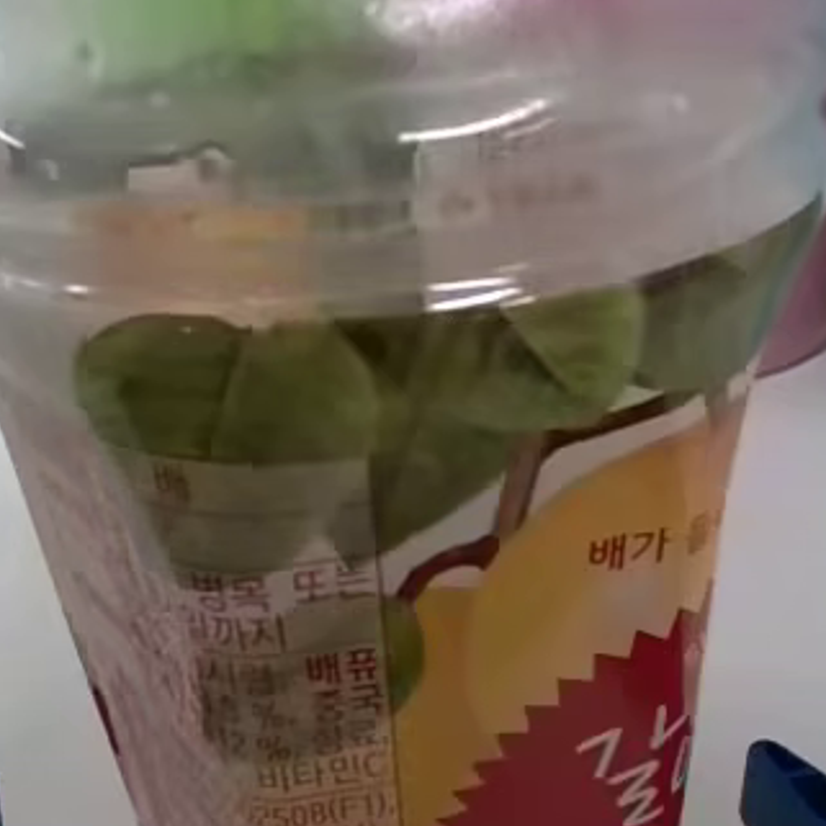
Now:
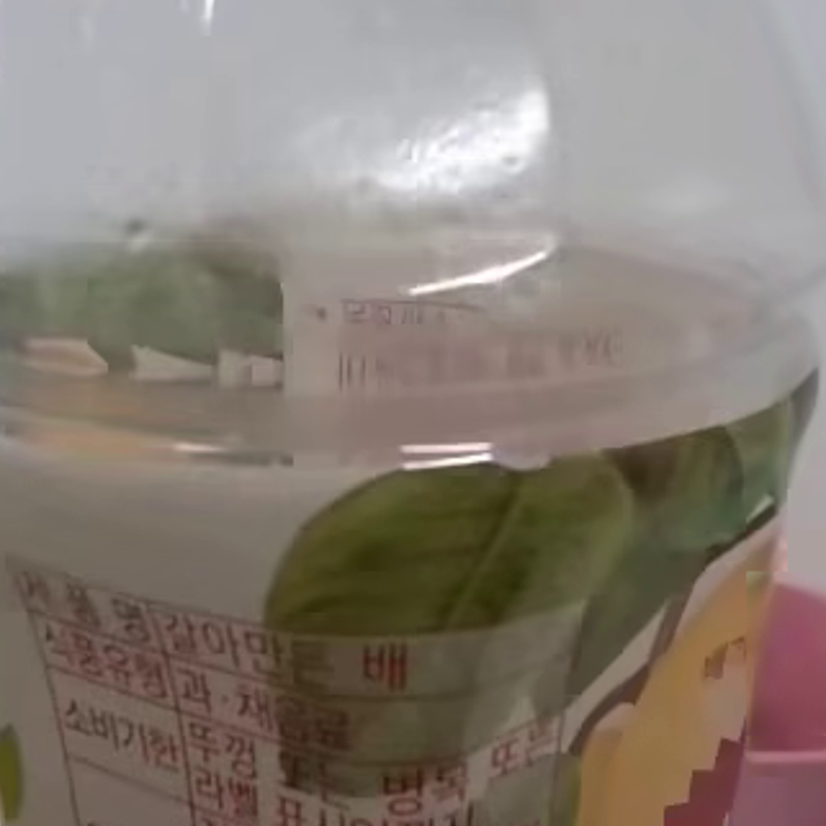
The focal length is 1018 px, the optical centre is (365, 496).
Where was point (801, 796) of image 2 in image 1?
out of view
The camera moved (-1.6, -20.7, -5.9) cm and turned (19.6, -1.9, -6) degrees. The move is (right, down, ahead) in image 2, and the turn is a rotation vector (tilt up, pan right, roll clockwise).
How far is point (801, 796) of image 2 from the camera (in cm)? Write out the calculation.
Match in image 1: out of view, so can't triangulate
Depth ≈ 29.5 cm
